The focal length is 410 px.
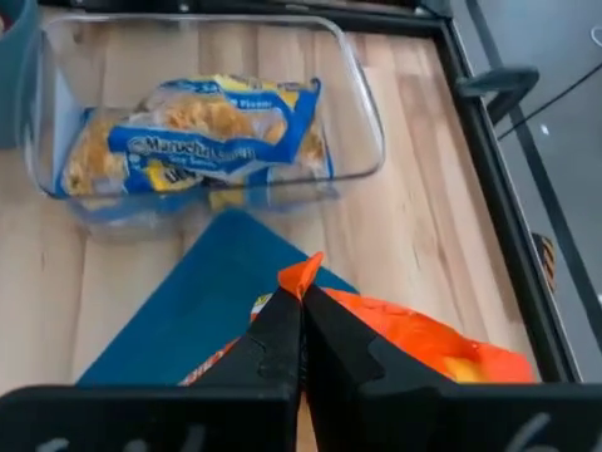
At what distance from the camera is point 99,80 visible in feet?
1.245

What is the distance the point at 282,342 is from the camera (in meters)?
0.071

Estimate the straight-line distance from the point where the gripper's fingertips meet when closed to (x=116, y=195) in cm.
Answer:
21.4

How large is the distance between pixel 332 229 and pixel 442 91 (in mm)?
234

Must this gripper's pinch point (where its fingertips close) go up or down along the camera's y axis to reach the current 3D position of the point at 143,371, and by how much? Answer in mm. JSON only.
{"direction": "down", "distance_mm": 72}

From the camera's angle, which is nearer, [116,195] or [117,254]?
[116,195]

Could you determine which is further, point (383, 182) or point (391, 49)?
point (391, 49)

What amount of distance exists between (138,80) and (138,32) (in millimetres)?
68

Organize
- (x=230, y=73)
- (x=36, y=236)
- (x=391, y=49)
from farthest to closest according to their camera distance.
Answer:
(x=391, y=49) > (x=230, y=73) > (x=36, y=236)

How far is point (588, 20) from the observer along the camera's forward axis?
207.7 cm

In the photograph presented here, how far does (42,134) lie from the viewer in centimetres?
24.6

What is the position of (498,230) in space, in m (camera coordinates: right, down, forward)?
(0.192, 0.004, 0.416)

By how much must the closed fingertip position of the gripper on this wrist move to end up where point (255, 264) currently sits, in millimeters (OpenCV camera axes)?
(-35, 9, 191)

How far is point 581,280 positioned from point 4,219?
1.640 m

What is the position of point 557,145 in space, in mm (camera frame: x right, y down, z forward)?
(994, -315, 1670)

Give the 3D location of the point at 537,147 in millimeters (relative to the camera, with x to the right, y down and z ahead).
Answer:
(903, -301, 1641)

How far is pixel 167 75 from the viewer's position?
15.82 inches

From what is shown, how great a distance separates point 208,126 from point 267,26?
23.6 cm

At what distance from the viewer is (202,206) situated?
1.071 ft

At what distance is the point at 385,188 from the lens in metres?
0.408

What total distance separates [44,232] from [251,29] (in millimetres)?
311

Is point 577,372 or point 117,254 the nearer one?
point 117,254

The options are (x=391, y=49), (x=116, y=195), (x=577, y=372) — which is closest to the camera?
(x=116, y=195)

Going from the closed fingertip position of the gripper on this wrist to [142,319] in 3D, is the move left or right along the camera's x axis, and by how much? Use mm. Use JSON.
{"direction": "left", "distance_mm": 100}

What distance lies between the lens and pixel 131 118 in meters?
0.281

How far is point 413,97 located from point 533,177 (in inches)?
52.07

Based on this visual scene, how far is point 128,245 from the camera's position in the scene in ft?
1.054
